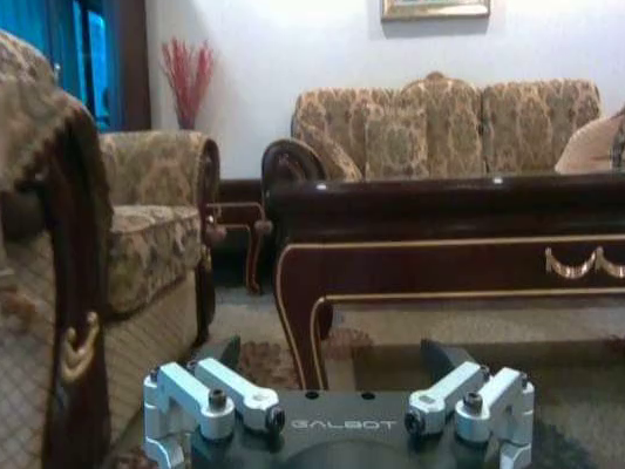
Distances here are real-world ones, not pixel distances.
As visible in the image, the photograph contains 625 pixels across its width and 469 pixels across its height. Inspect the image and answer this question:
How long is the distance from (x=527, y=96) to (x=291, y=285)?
2295 millimetres

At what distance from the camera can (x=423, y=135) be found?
2438 mm

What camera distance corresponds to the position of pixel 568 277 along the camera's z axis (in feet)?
2.762

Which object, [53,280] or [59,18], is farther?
[59,18]

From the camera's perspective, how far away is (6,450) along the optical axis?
70.5 cm

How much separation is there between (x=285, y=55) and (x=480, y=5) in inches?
56.74

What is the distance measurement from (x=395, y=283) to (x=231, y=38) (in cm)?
242.3

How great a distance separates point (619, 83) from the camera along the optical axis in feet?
8.830

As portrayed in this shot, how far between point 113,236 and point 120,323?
171 mm

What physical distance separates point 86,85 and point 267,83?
1289 millimetres

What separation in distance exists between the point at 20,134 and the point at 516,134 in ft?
8.532

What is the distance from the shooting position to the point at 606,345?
1424 mm

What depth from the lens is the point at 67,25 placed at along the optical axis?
2609 mm

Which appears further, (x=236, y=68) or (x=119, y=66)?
(x=236, y=68)

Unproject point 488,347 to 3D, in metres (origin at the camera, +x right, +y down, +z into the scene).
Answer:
(0.667, 0.320, 1.445)

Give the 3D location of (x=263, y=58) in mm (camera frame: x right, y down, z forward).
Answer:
(-372, -998, 2814)

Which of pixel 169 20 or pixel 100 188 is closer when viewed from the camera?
pixel 100 188

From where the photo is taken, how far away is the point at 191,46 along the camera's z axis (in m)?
2.829

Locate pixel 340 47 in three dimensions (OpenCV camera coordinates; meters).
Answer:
(0.207, -1.047, 2.785)

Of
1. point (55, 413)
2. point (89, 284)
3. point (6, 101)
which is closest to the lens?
point (6, 101)

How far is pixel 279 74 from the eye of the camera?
9.247 feet

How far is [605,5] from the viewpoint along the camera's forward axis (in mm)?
2654

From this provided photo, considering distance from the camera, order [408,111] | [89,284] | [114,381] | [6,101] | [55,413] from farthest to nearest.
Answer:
[408,111]
[114,381]
[89,284]
[55,413]
[6,101]
